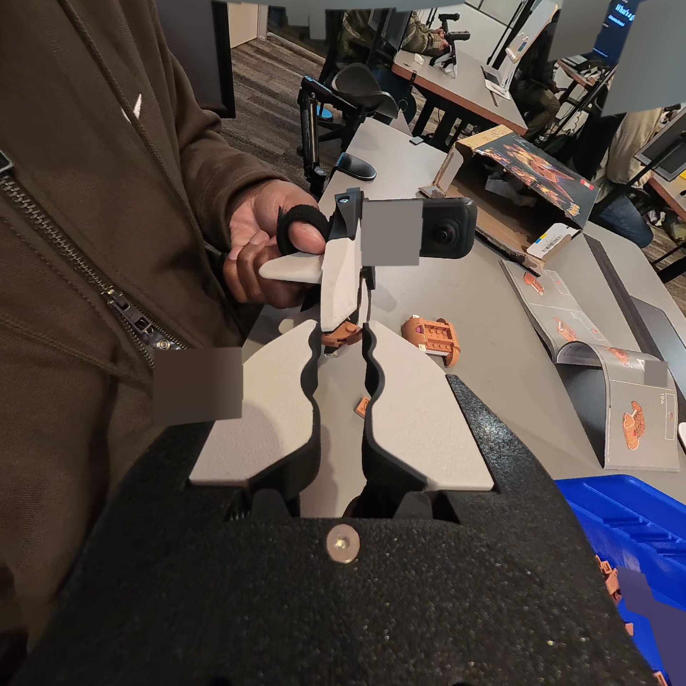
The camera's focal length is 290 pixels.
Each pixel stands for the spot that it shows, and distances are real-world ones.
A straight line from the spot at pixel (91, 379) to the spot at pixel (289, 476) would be 15.3 centimeters long.
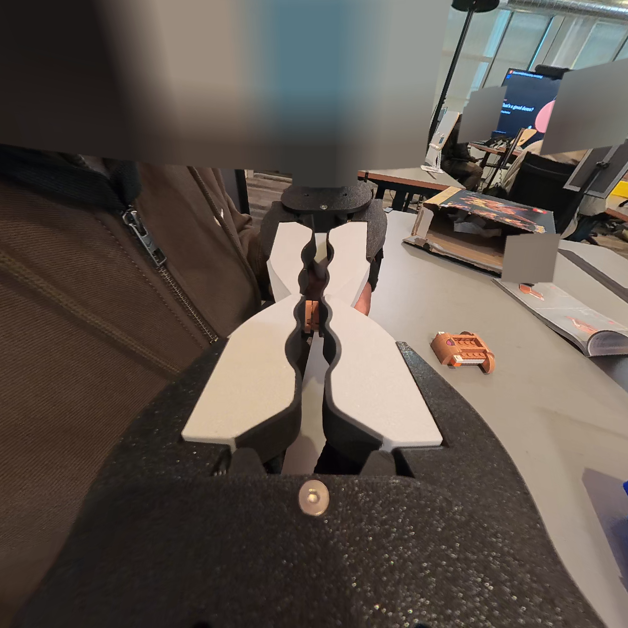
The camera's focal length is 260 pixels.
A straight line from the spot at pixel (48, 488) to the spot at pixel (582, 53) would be 808.5 centimeters long.
